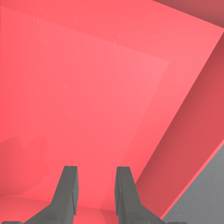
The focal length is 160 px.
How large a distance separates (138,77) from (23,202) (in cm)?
24.2

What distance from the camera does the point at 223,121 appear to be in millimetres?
130

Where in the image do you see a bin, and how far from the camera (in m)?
(92, 100), 0.172 m

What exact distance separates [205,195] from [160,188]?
14.4 cm

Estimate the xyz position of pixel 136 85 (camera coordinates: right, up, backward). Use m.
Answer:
(0.025, 0.028, -0.168)

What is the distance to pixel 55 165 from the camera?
0.695 feet

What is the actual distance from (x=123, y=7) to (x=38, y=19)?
0.07 m

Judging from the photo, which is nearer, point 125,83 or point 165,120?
point 125,83

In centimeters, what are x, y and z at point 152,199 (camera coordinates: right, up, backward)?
(4.7, -10.3, -19.2)

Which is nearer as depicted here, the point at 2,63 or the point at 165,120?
the point at 2,63

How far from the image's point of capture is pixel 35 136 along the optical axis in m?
0.19

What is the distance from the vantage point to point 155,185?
0.635 feet

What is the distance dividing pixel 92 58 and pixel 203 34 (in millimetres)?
104

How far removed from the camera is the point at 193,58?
0.16 m

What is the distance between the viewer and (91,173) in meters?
0.22

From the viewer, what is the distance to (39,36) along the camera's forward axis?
13.8 centimetres

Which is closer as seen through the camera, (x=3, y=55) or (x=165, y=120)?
(x=3, y=55)

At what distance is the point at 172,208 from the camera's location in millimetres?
284
